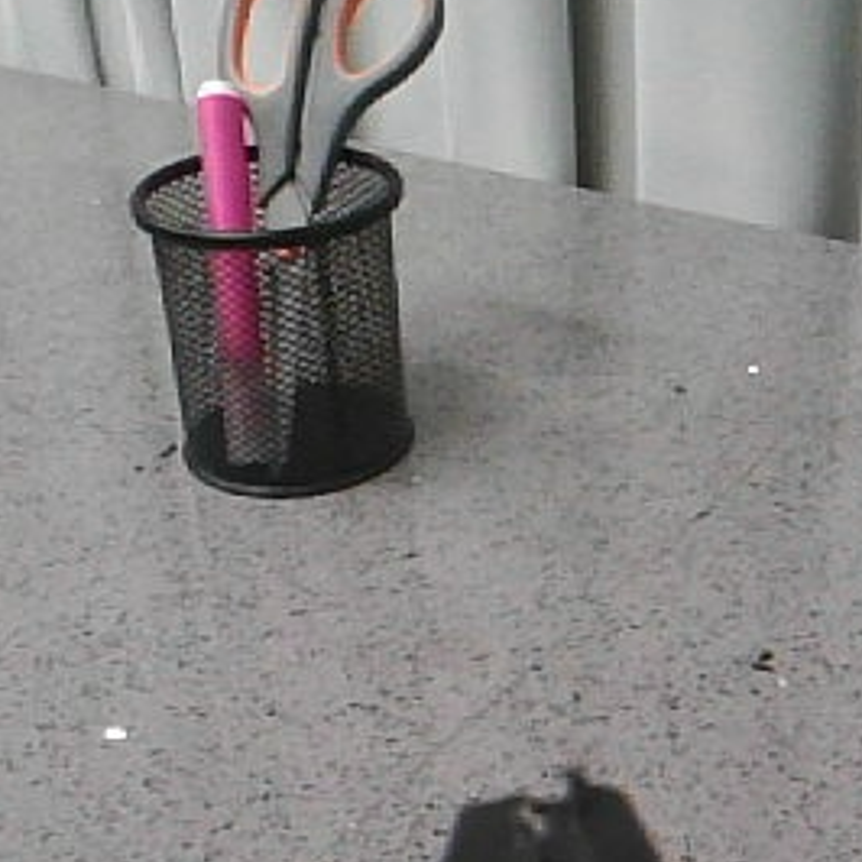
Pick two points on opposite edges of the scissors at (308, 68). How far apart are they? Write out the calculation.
Actual size ~ 6.0 cm
Edge pixels: (227, 10), (364, 108)
Apparent size = sqrt((364 - 227)**2 + (108 - 10)**2) = 168 px
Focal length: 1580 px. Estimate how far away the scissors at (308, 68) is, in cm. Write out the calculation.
Depth = focal length * actual size / apparent size = 1580 * 6.0 / 168 = 56.4 cm
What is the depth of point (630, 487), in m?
0.541
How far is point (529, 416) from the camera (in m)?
0.587
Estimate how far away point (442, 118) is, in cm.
83.4
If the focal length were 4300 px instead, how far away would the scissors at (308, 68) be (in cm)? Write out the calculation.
Depth = focal length * actual size / apparent size = 4300 * 6.0 / 168 = 153.6 cm
